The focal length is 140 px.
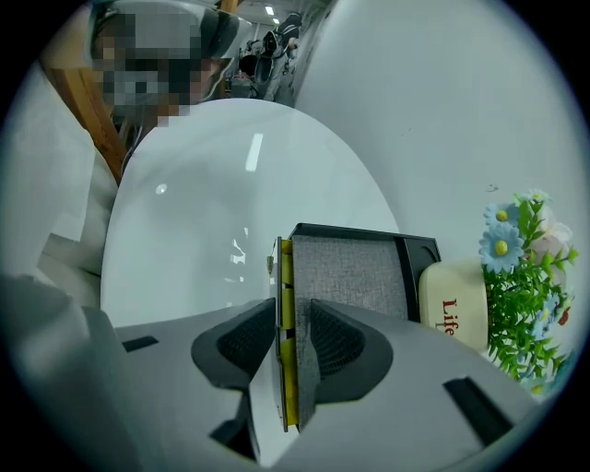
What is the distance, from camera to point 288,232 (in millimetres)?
207

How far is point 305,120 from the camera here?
0.347 meters

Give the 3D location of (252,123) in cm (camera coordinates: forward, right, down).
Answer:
(27.7, -10.4, -26.8)

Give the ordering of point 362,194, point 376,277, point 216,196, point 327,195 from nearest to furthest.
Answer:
point 376,277 < point 216,196 < point 327,195 < point 362,194

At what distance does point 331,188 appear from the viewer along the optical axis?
0.876 feet

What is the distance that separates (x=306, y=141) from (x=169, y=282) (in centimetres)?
38.3

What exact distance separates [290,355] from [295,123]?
47.2cm

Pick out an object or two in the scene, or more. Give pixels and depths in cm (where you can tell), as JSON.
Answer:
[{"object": "black case", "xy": [420, 246], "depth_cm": 16.2}, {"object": "flower pot", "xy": [454, 310]}]

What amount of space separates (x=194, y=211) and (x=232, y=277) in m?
0.111

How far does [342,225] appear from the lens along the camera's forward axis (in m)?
0.242

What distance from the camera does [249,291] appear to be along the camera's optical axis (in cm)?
16.5

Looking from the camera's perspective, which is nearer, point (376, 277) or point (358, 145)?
point (376, 277)

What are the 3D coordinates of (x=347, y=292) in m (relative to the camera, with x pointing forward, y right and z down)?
(0.127, 0.051, 0.057)

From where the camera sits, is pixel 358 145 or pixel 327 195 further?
pixel 358 145

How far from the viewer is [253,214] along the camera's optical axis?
0.201 meters

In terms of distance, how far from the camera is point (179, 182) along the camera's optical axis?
18.0 cm

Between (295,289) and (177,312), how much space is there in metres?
0.151

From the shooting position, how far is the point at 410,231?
0.262m
